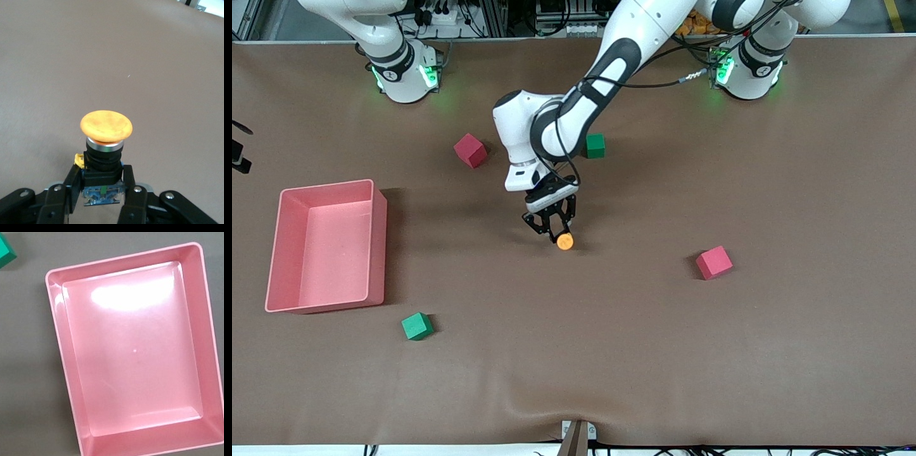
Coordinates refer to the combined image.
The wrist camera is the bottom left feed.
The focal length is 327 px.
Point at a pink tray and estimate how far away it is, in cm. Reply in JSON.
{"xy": [209, 348], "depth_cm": 53.0}
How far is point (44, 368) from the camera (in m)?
0.62
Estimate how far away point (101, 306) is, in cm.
59.8
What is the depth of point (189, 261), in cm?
54.1
